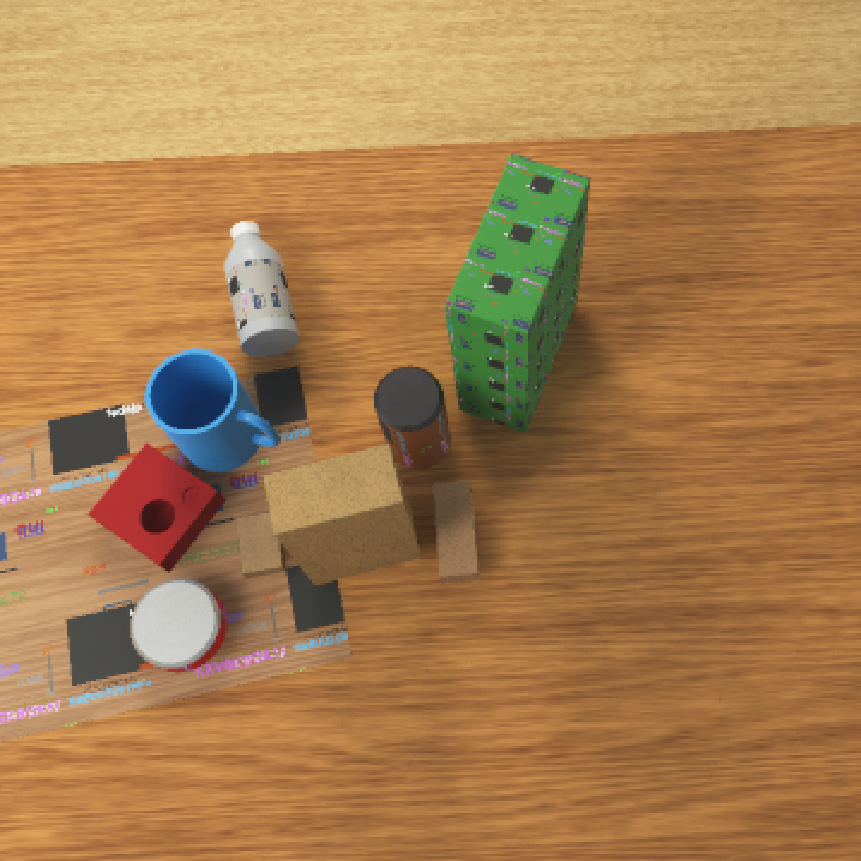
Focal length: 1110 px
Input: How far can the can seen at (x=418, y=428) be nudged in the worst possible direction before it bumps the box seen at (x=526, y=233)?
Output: 2 cm
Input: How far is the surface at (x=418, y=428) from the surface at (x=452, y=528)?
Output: 12 cm
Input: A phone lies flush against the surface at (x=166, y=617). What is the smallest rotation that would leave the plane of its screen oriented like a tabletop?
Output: 0°
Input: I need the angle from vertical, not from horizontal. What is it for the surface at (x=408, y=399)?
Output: 90°
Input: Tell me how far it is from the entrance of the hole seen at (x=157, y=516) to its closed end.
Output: 3 cm
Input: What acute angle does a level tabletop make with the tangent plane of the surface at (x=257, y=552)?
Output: 0°
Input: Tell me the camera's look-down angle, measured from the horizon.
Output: 69°
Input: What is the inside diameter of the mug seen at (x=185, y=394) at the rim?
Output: 8 cm
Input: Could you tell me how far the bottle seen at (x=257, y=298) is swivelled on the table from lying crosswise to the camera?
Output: 75°
